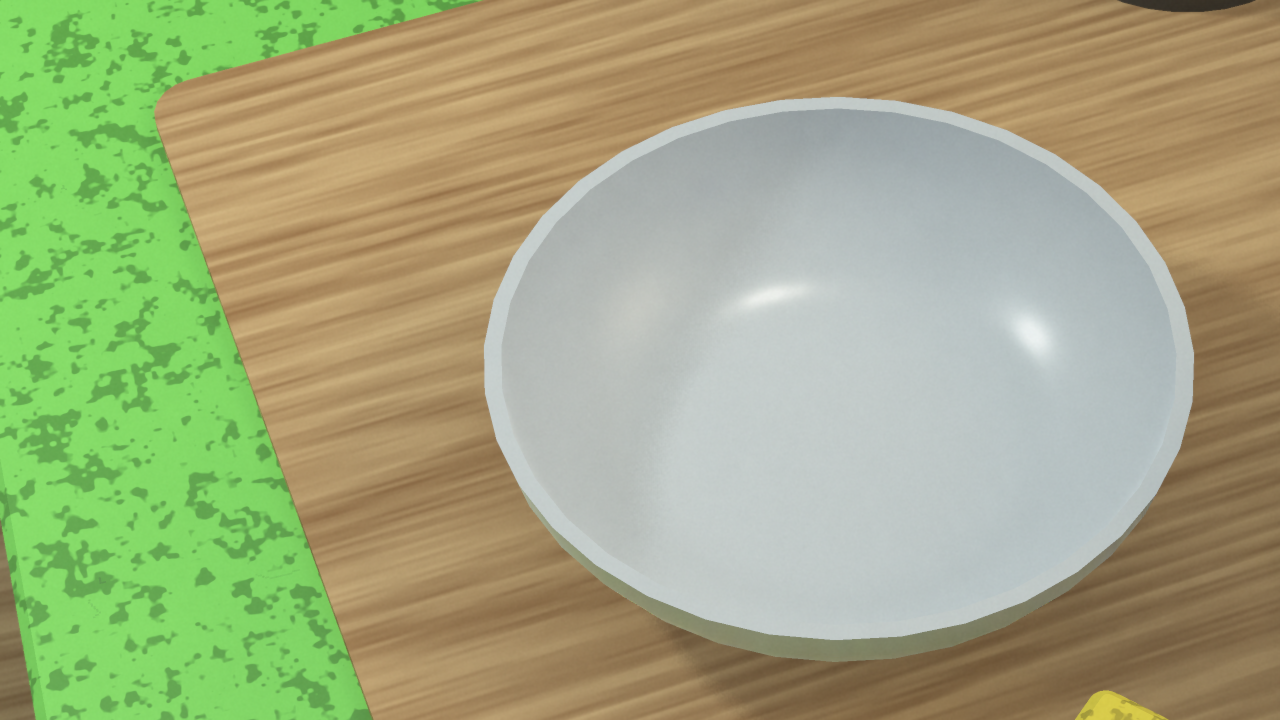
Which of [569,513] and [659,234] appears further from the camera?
[659,234]

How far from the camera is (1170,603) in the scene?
56.8 centimetres

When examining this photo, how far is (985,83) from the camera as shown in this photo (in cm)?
65.1

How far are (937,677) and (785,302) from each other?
8.4 centimetres

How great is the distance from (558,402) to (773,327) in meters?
0.05

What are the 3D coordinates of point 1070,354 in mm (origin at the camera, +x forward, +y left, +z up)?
(590, -77, 1)

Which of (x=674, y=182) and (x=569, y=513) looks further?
(x=674, y=182)

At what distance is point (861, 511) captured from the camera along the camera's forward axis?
578 mm

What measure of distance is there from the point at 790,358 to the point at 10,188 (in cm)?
16.0

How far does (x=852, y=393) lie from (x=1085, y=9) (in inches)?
4.50

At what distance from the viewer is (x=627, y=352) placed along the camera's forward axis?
0.60 metres

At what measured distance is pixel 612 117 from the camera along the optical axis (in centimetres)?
64.8

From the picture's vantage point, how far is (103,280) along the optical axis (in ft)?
2.06

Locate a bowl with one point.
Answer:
(838,376)

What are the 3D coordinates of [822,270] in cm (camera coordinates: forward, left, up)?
(61.0, -3.4, 1.7)

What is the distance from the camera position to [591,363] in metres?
0.59

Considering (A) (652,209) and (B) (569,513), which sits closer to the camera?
(B) (569,513)

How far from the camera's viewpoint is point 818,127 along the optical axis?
605 mm
